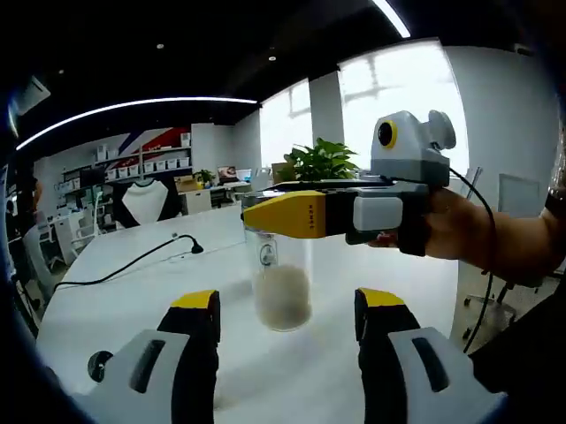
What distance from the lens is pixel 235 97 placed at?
3333 millimetres

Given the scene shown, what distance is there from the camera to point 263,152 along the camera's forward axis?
4244mm

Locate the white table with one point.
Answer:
(133, 300)

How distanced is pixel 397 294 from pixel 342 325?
0.409 ft

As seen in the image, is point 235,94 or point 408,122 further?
point 235,94

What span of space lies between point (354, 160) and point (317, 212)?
104.77 inches

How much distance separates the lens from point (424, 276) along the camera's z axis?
0.957ft

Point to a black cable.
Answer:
(126, 268)

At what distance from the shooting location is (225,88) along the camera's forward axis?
3.239 metres

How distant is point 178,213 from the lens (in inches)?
40.16

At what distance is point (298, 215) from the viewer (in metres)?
0.109

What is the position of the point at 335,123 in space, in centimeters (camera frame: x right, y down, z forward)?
(71.1, -133.3, 254.7)

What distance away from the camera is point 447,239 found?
13.0cm

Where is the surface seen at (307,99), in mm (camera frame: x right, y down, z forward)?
(334, -2016, 2924)

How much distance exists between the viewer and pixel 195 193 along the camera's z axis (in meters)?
2.598

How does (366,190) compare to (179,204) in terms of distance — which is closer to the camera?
(366,190)

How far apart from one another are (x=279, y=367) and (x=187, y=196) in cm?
283.5

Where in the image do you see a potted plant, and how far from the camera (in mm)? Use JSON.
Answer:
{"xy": [320, 161], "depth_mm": 879}

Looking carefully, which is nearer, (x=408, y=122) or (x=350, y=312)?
(x=408, y=122)

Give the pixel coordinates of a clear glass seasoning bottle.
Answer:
(281, 291)

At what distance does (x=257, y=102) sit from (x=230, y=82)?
3.309 ft
